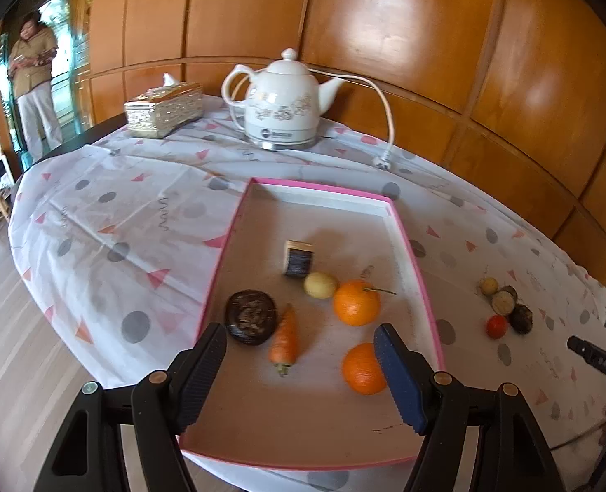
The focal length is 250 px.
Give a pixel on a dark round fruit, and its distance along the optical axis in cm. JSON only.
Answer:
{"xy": [251, 317], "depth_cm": 17.9}

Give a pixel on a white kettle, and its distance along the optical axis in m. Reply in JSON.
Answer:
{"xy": [283, 103], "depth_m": 0.391}

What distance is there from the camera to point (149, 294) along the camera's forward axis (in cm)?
20.1

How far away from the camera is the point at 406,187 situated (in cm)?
38.1

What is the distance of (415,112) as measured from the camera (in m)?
0.446

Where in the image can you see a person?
[34, 78]

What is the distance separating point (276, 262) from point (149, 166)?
12.03 inches

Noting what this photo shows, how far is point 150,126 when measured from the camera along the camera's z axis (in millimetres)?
434

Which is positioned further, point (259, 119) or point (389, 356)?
point (259, 119)

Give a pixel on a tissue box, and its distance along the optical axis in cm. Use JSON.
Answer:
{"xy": [164, 109], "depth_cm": 42.9}

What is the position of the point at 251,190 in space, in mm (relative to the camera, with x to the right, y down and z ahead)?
(-65, -70, 311)

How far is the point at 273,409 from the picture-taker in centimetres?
15.2

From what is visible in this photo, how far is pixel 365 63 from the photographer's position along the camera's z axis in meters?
0.420

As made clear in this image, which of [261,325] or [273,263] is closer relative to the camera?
[261,325]

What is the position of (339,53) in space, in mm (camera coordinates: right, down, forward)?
(78, -416, 426)

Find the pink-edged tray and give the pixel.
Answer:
[419, 268]

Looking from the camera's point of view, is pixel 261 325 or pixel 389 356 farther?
pixel 261 325

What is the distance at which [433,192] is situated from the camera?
1.277 feet

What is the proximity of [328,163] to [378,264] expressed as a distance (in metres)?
0.210

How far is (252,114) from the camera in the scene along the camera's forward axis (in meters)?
0.418

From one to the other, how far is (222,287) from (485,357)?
0.285 m

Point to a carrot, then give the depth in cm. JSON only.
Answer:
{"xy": [286, 338], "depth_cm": 17.7}

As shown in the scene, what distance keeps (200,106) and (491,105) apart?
2.182 ft
